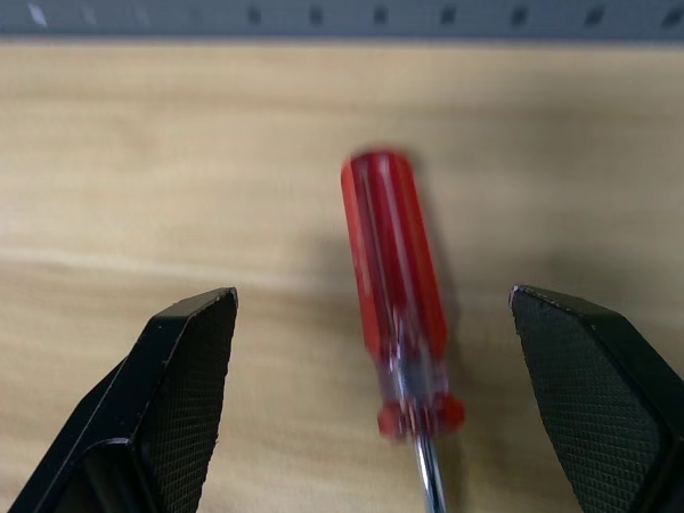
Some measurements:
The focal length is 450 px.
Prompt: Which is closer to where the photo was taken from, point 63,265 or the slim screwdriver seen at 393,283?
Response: The slim screwdriver seen at 393,283.

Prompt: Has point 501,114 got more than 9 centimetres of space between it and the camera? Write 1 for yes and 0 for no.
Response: 1

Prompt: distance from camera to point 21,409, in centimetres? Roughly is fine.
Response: 15 centimetres.

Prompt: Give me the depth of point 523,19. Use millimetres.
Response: 174 millimetres.

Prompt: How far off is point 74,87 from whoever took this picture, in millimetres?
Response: 202 millimetres.

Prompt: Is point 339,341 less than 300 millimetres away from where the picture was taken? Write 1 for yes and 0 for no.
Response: 1

